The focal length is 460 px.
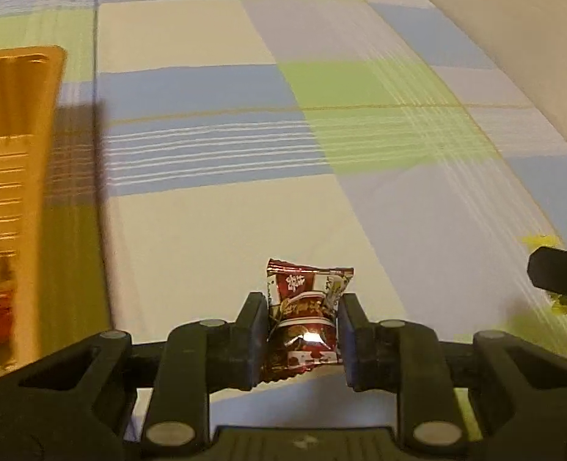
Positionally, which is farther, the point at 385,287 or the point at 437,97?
the point at 437,97

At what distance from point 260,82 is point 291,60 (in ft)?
0.180

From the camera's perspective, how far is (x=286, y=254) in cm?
29.2

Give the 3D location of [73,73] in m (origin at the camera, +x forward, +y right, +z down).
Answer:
(0.369, -0.194, -0.139)

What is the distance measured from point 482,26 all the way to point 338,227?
1.322ft

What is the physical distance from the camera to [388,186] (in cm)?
34.3

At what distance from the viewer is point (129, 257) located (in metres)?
0.272

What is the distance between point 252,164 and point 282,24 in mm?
222

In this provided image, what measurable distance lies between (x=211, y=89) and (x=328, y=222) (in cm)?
16.4

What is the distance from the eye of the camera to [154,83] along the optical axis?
1.229 ft

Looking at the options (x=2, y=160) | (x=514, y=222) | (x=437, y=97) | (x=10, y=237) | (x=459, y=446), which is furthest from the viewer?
(x=437, y=97)

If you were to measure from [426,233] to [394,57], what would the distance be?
9.50 inches

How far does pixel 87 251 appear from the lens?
269 millimetres

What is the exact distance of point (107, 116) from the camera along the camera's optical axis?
13.47 inches

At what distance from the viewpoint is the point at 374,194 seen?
1.103 ft

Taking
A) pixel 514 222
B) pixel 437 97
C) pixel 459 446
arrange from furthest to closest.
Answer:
pixel 437 97 > pixel 514 222 > pixel 459 446

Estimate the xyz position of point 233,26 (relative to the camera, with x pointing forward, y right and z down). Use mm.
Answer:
(452, -55, -216)

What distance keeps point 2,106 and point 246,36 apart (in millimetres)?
256

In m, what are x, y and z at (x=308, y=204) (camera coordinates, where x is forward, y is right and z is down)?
(0.320, 0.018, -0.018)

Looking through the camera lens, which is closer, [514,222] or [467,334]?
[467,334]

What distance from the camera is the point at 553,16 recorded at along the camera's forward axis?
0.409 m

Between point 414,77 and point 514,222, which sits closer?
point 514,222

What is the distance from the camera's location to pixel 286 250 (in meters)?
0.294
